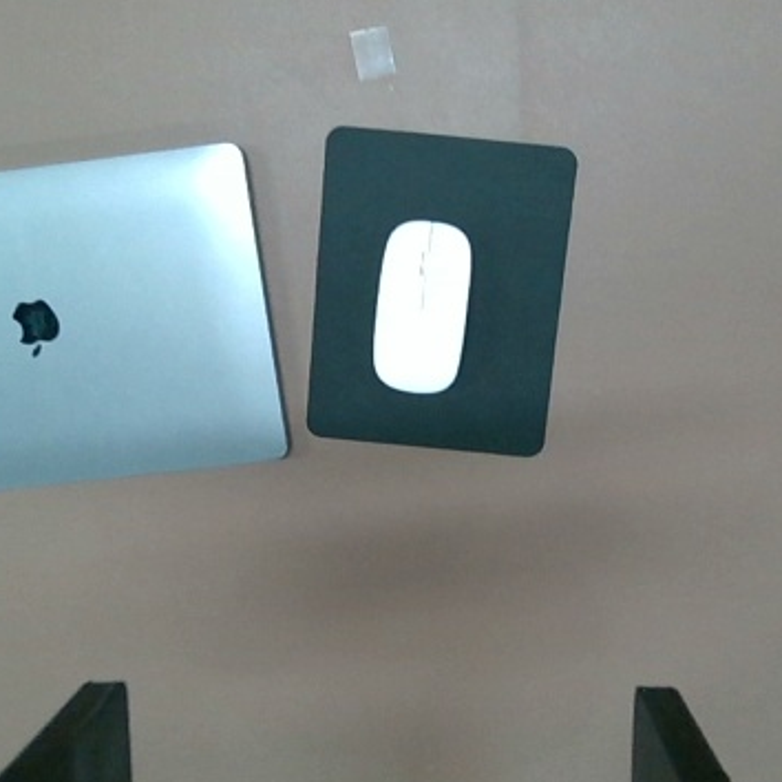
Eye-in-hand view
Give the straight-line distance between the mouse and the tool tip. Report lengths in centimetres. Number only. 41.0
